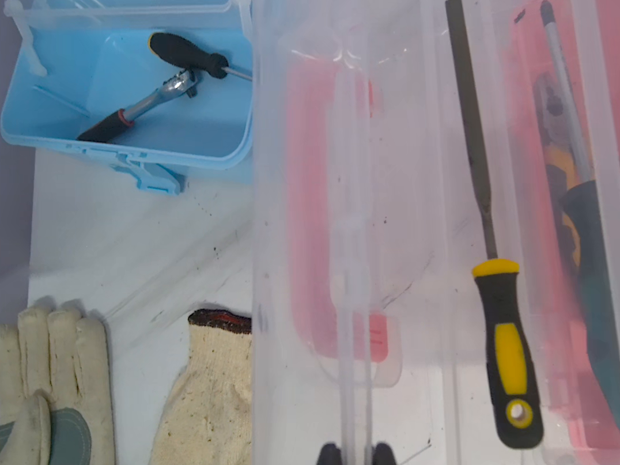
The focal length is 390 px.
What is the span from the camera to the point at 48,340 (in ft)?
1.368

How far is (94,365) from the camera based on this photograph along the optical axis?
1.267 feet

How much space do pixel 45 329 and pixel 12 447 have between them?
0.106 metres

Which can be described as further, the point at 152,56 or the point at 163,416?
the point at 152,56

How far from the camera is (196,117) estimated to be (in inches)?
16.10

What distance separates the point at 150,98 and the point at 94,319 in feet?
0.684

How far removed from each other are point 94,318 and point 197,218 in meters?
0.140

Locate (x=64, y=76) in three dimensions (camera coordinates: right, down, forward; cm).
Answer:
(-25.0, -15.1, 44.9)

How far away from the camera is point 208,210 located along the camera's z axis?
0.384 meters

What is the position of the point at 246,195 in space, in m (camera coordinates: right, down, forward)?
(-0.056, -0.031, 0.370)

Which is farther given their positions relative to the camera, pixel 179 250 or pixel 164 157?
pixel 179 250

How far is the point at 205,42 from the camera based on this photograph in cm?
41.1

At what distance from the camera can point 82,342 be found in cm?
39.1

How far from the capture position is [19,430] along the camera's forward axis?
402 mm

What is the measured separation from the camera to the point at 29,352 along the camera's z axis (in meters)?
0.418

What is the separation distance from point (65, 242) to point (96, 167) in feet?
0.262

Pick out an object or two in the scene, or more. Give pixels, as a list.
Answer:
- clear tray [354,276]

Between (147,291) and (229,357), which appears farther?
(147,291)
